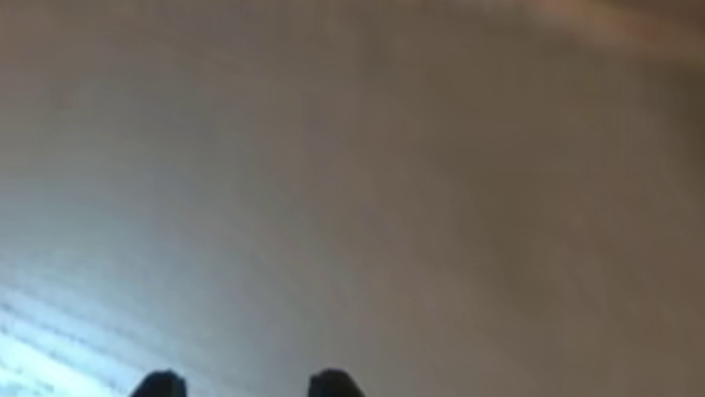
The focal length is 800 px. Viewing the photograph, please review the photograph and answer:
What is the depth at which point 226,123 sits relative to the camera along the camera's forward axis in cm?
29.3

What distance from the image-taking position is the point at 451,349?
11.43 inches

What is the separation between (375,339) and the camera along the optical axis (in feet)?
0.955

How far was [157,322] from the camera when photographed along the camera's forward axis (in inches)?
11.55

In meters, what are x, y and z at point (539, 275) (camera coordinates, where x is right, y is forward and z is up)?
(0.063, 0.289, -0.026)

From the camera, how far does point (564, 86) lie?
0.289 meters

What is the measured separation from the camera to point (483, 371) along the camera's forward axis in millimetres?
290

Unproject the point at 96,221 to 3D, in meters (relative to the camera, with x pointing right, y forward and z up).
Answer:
(-0.098, 0.294, -0.009)

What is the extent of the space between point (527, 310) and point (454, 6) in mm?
110

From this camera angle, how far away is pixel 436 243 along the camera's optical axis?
0.290 metres

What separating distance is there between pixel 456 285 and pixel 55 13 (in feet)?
0.600

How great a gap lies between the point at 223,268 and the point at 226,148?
0.044 metres

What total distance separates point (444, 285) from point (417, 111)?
0.062m

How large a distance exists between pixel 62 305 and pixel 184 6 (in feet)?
0.405

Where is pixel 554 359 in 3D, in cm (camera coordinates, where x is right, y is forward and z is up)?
(6.8, 28.9, -5.4)

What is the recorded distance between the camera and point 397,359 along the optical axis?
291 millimetres

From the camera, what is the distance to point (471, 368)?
29.0 centimetres

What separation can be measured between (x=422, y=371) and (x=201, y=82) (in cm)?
13.1
